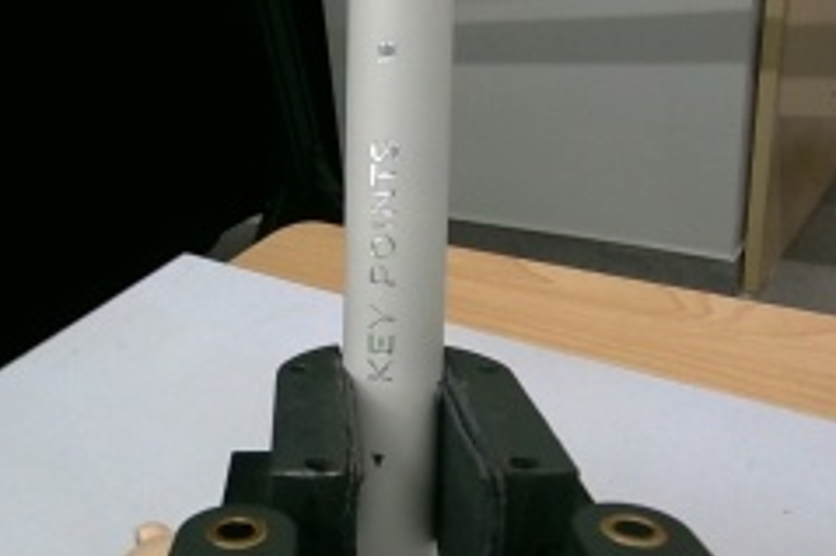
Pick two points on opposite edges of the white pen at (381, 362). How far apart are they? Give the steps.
Physical size: about 1.2 cm
Opposite edges: (346, 362), (444, 364)
Apparent size = sqrt((444 - 346)^2 + (364 - 362)^2) = 98 px
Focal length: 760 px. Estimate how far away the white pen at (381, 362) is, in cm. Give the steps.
Distance from the camera = focal length * physical size / apparent size = 760 * 1.2 / 98 = 9.3 cm
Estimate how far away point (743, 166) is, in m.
1.23
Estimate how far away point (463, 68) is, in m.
1.44
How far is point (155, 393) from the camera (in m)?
0.37
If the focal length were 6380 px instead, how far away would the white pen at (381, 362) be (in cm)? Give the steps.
Distance from the camera = focal length * physical size / apparent size = 6380 * 1.2 / 98 = 78.1 cm
